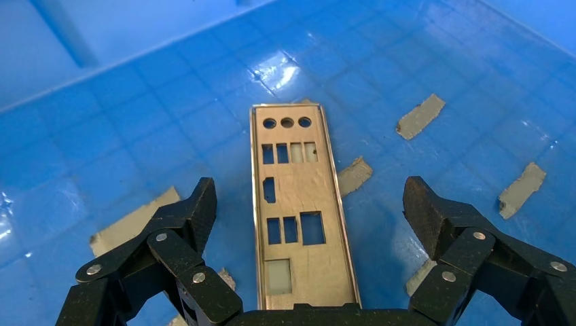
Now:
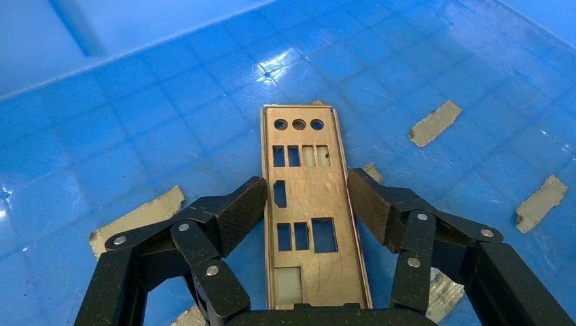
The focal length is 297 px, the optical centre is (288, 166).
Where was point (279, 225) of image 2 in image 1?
[269, 219]
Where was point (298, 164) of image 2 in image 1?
[287, 160]
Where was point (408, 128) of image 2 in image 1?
[395, 121]
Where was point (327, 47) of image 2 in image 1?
[314, 48]
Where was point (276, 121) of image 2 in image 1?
[265, 121]
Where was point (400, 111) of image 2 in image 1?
[386, 107]
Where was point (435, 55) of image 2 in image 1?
[418, 51]
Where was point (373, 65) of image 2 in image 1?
[358, 64]
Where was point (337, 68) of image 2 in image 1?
[324, 68]
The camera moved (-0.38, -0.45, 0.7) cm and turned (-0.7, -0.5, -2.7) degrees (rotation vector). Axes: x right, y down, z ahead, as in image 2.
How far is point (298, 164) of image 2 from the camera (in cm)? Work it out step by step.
In image 1: (287, 160)
Lens distortion: small
Corrected for the turn = (287, 160) rotated by (0.7, 0.5, 2.7) degrees = (290, 156)
Parallax in x = 290 - 298 = -8 px, too small to triangulate
Depth ≈ 19.4 cm
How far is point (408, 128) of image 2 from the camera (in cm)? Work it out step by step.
In image 1: (395, 121)
Lens distortion: small
Corrected for the turn = (395, 121) rotated by (0.7, 0.5, 2.7) degrees = (400, 122)
Parallax in x = 400 - 408 = -8 px, too small to triangulate
Depth ≈ 22.1 cm
